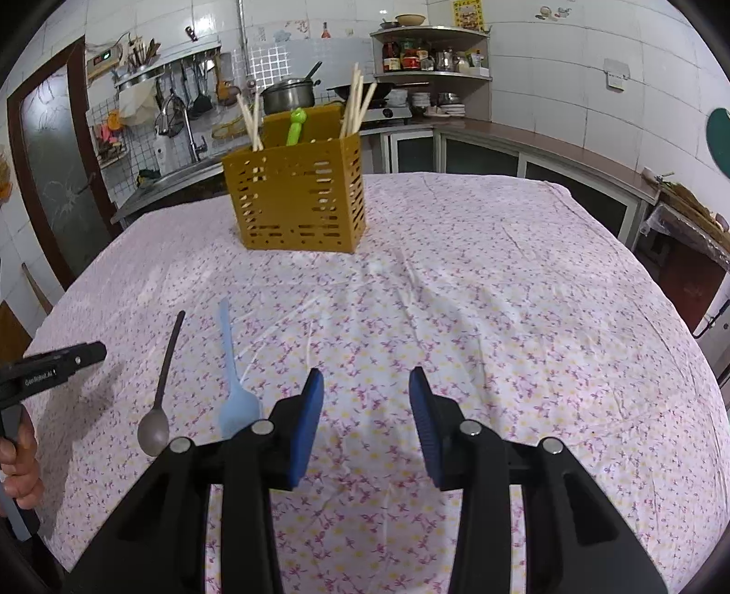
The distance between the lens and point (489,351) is 20.1 centimetres.
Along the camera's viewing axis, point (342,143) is 24.6 centimetres out.
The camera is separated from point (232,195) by 30.3 centimetres.
